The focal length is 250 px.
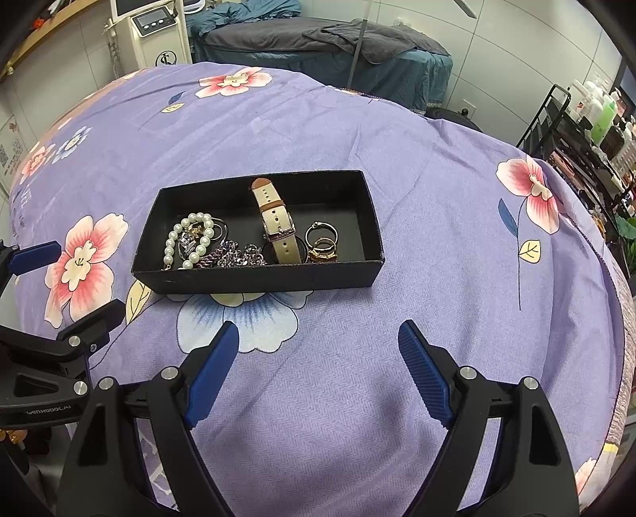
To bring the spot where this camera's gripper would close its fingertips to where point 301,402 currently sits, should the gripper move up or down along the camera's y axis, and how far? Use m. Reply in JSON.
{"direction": "down", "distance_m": 0.063}

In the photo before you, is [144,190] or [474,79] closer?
[144,190]

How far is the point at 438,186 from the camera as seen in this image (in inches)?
9.87

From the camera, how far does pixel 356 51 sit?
592 mm

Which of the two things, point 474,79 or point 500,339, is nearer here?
point 500,339

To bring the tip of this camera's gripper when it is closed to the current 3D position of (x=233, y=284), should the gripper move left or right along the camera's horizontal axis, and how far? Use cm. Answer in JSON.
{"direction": "left", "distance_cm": 6.3}

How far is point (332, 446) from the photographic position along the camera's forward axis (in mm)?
127

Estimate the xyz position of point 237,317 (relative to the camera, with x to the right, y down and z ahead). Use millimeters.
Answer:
(-62, 47, 180)

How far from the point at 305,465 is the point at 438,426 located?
0.096m

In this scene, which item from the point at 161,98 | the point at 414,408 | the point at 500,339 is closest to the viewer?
the point at 414,408

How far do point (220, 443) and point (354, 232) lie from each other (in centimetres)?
20.9

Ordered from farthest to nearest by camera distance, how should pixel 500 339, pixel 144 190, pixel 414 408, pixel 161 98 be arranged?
pixel 161 98 → pixel 144 190 → pixel 500 339 → pixel 414 408

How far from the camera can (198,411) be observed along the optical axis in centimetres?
6.5

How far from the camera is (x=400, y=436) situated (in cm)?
12.7

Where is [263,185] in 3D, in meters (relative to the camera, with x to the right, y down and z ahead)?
(-0.042, -0.056, 0.182)

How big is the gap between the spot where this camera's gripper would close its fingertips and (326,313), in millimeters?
54

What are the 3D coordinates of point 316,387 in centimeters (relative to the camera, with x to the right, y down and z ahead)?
(0.0, 9.0, 15.2)

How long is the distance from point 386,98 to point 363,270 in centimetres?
88.0

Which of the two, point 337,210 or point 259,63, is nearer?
point 337,210

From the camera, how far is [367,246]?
0.656 feet

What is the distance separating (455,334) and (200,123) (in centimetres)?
43.1

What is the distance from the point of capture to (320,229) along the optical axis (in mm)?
222

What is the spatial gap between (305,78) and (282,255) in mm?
421

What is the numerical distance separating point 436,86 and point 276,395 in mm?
1150

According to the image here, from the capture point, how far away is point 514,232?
216 millimetres

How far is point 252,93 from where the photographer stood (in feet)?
1.207

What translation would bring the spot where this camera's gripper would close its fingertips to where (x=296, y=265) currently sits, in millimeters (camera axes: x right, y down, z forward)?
(-14, -31, 28)
